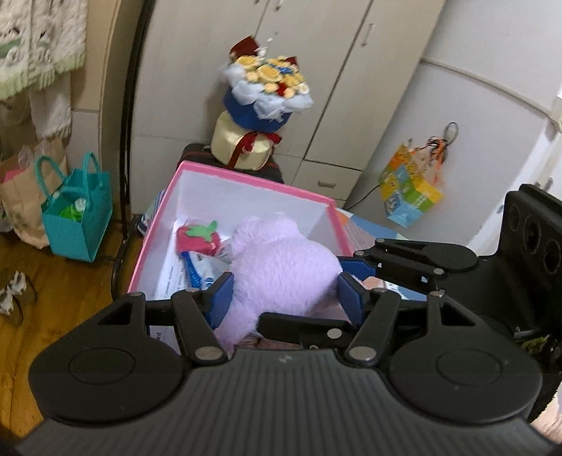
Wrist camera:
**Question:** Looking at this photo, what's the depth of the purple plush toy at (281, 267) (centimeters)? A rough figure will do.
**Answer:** 14

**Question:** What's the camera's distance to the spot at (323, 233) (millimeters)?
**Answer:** 346

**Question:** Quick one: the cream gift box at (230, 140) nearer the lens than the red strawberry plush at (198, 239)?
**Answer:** no

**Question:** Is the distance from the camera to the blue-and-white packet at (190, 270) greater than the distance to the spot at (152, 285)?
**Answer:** yes

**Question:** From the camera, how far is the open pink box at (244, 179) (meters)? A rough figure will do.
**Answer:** 0.32

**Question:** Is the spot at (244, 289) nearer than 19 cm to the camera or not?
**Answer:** yes

